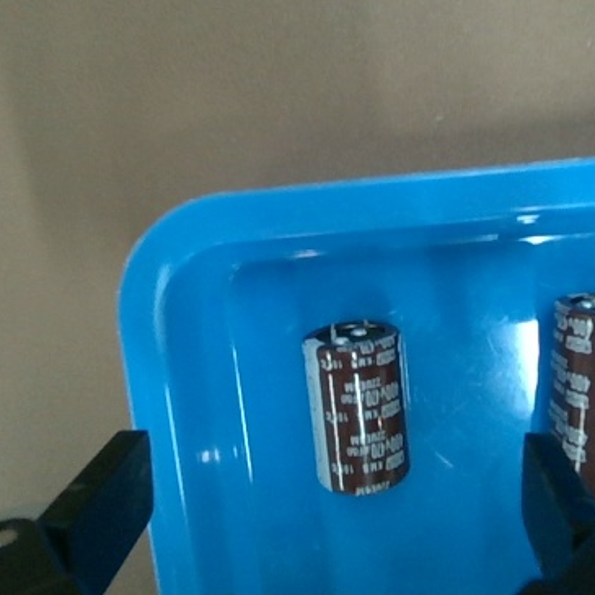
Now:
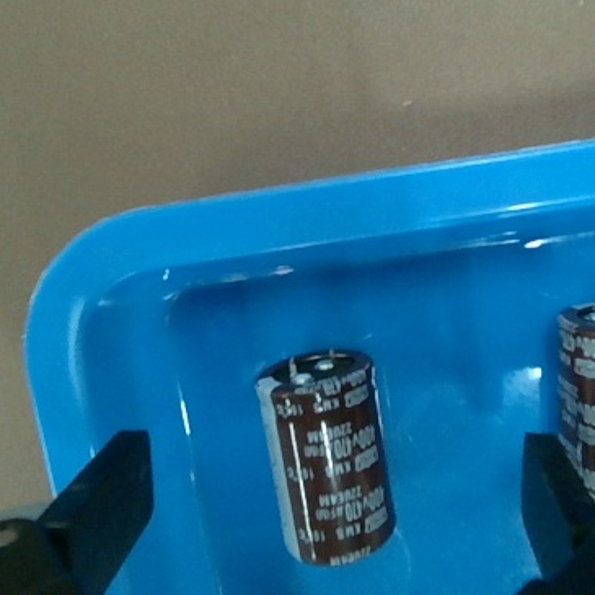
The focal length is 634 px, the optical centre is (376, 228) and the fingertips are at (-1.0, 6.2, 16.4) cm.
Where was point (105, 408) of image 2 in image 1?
[180, 353]
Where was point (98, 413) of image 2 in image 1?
[174, 356]
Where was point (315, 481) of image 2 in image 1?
[348, 424]
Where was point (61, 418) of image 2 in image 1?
[144, 358]
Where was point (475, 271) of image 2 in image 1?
[488, 260]
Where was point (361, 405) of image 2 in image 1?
[389, 364]
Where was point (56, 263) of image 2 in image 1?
[147, 234]
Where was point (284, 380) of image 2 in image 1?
[326, 341]
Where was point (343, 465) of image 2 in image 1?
[371, 412]
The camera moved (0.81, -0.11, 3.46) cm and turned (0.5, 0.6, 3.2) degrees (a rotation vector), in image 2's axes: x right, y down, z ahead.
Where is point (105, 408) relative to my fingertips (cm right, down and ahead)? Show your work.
In image 1: (180, 353)
Lens distortion: small
Corrected for the turn = (180, 353) rotated by (-0.5, -0.6, -3.2) degrees = (180, 370)
Disparity in x = 180 − 105 = 75 px
Pixels from centre = 180 − 376 = -196 px
Depth = (focal length × move right − pixels from centre × move ahead) ÷ disparity = (634 × 0.81 − (-196) × 3.46) ÷ 75 = (513.54 − (-678.16)) ÷ 75 = 1191.7 ÷ 75 = 15.9 cm
Right of the camera = (x − centre x) × depth ÷ focal length = (105 − 376) × 15.9 ÷ 634 = -6.8 cm
Down from the camera = (y − centre y) × depth ÷ focal length = (408 − 228) × 15.9 ÷ 634 = 4.5 cm
Offset = (right, down, depth) − fingertips = (-6.8, 4.5, 15.9) − (-1.0, 6.2, 16.4) = (-5.8, -1.7, -0.5) cm
Would the fingertips close on that exact spot? no
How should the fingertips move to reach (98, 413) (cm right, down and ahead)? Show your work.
In image 1: (174, 356)
Lens distortion: small
Corrected for the turn = (174, 356) rotated by (-0.5, -0.6, -3.2) degrees = (174, 374)
Disparity in x = 174 − 98 = 76 px
Pixels from centre = 174 − 376 = -202 px
Depth = (focal length × move right − pixels from centre × move ahead) ÷ disparity = (634 × 0.81 − (-202) × 3.46) ÷ 76 = (513.54 − (-698.92)) ÷ 76 = 1212.46 ÷ 76 = 16.0 cm
Right of the camera = (x − centre x) × depth ÷ focal length = (98 − 376) × 16.0 ÷ 634 = -7.0 cm
Down from the camera = (y − centre y) × depth ÷ focal length = (413 − 228) × 16.0 ÷ 634 = 4.7 cm
Offset = (right, down, depth) − fingertips = (-7.0, 4.7, 16.0) − (-1.0, 6.2, 16.4) = (-6.0, -1.5, -0.4) cm
Would the fingertips close on that exact spot? no
